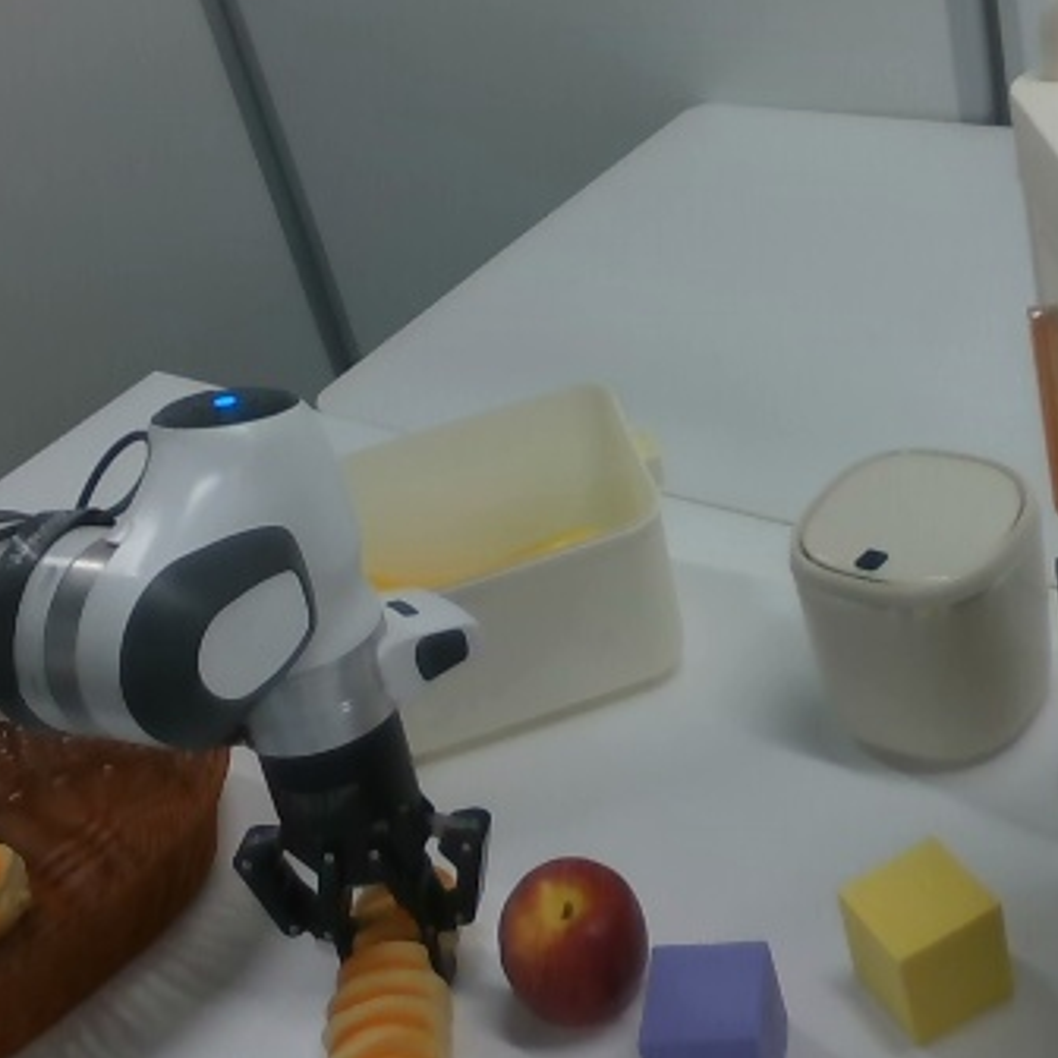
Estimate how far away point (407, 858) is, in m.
1.01
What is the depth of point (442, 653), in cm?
98.1
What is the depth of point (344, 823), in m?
0.97
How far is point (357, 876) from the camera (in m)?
1.02
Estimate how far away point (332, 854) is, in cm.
100.1
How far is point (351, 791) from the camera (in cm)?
96.3
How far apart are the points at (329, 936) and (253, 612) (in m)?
0.26
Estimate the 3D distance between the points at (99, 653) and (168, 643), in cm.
3.0
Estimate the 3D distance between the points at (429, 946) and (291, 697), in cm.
19.0
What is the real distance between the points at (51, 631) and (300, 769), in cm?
16.8
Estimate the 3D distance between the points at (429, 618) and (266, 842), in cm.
16.0
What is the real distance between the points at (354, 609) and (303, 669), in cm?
3.8
